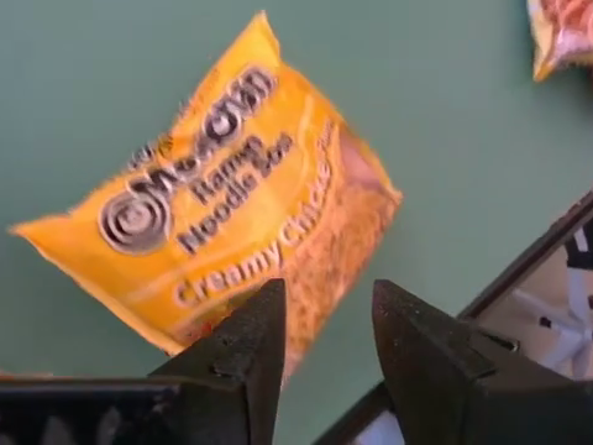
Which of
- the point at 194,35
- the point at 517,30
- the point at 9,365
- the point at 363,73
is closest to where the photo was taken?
the point at 9,365

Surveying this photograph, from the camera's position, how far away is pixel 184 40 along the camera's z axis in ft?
0.593

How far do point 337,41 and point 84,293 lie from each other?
176mm

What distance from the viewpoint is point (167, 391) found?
0.035m

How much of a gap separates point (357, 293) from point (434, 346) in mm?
154

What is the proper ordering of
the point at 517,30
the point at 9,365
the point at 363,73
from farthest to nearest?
the point at 517,30 > the point at 363,73 > the point at 9,365

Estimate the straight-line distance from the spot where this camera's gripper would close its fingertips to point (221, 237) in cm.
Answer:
5.1

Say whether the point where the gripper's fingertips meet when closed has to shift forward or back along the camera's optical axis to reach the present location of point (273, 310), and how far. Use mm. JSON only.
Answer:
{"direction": "back", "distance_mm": 25}

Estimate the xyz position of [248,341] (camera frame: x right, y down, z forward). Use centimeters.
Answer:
(-0.8, 2.1, 7.0)

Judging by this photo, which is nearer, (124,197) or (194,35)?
(124,197)

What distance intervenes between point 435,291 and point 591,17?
0.668 ft

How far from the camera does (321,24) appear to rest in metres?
0.213

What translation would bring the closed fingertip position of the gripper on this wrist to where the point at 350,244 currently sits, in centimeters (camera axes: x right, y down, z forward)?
(1.3, -1.1, 5.7)

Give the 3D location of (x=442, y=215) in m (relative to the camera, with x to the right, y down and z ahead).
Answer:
(0.092, -0.004, 0.251)

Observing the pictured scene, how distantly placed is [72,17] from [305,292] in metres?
0.145

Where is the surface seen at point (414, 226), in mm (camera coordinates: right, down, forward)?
(71, 3, 241)

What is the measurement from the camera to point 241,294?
146 millimetres

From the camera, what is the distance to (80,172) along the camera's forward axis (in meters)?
0.163

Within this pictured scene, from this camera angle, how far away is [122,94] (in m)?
0.170

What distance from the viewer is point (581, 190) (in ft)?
1.042

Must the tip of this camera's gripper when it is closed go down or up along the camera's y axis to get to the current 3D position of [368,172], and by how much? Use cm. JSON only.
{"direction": "up", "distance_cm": 4.2}

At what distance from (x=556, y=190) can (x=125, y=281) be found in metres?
0.310

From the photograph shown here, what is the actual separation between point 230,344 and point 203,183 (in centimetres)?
8.3

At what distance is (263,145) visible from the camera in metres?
0.151

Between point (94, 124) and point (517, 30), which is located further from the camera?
point (517, 30)

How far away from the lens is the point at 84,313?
0.163 meters

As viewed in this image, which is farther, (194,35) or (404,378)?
(194,35)
